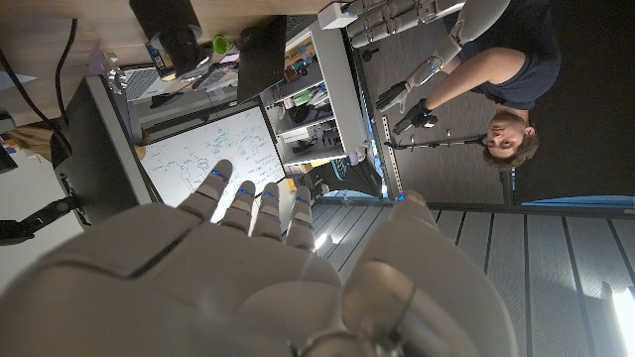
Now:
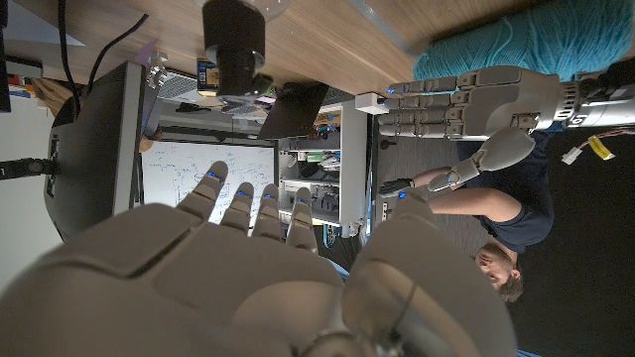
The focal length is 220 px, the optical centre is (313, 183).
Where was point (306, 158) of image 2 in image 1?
[293, 103]
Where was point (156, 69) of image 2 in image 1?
[113, 73]
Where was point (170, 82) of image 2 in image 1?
[132, 81]
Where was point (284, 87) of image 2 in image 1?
[242, 37]
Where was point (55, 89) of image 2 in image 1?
[33, 134]
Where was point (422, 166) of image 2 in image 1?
[411, 62]
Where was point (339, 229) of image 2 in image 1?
[347, 159]
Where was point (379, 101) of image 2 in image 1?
[343, 10]
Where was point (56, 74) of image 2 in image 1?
[27, 119]
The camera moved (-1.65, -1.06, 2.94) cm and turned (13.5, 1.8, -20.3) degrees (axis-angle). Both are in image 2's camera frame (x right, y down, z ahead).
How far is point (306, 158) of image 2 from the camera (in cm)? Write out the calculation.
Match in image 1: (293, 103)
Lens distortion: small
Without the rotation = (293, 103) rotated by (-13.5, -1.8, 20.3) degrees = (306, 154)
Shift in y = 154 - 158 = -4 px, too small to triangulate
Depth by eye: about 226.2 cm
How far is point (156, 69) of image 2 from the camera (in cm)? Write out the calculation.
Match in image 1: (113, 73)
Lens distortion: small, but non-square pixels can throw off triangulation
Depth by eye: about 55.3 cm
